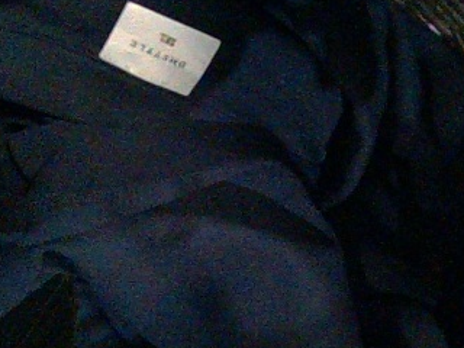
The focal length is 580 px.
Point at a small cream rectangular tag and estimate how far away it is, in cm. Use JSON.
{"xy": [160, 47], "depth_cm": 20.9}
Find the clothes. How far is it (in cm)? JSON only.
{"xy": [218, 238], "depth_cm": 20.3}
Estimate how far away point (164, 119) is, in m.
0.220
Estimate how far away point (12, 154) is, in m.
0.203
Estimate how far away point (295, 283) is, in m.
0.204
